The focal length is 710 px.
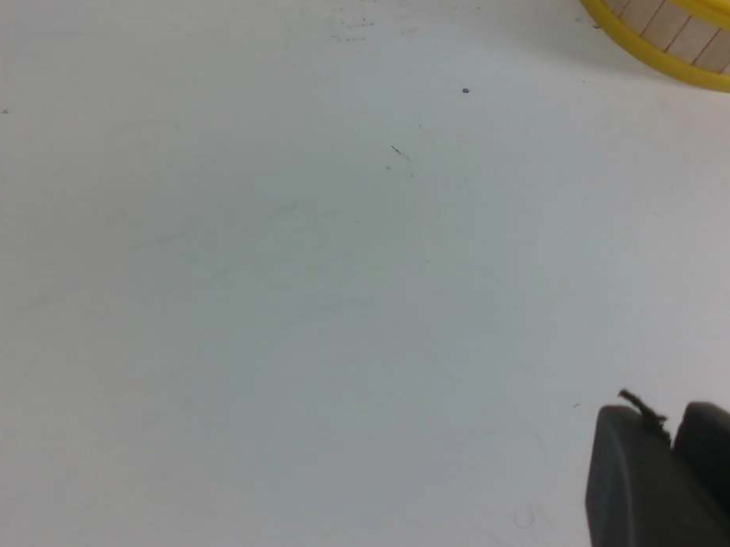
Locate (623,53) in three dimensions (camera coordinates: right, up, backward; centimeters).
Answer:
(17.0, 14.5, -46.6)

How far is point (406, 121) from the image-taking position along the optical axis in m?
0.44

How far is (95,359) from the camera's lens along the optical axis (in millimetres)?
375

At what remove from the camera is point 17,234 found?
1.296 feet

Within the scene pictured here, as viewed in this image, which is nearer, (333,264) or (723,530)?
(723,530)

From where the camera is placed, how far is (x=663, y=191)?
43.3 centimetres

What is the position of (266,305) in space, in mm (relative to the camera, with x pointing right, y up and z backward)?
(-54, -18, -391)

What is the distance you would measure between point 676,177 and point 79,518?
1.268ft

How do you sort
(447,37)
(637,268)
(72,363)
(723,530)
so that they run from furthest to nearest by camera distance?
(447,37) > (637,268) > (72,363) > (723,530)

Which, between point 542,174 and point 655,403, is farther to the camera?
point 542,174

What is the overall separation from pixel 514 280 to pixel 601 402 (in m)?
0.08

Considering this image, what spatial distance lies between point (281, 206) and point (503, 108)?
0.504ft

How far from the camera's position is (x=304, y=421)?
0.37 meters

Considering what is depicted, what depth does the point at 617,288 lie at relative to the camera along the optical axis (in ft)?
1.34

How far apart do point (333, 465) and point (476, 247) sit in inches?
5.81

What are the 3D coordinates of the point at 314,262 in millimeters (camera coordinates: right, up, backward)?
(-29, 6, -401)

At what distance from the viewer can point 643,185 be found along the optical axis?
0.43 metres

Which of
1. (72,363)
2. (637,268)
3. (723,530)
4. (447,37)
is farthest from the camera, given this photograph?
(447,37)

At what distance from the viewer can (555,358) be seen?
1.287 feet

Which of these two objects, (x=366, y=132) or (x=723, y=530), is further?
(x=366, y=132)

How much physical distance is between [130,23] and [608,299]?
13.14 inches

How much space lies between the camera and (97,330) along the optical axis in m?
0.38

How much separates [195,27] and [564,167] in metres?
0.24
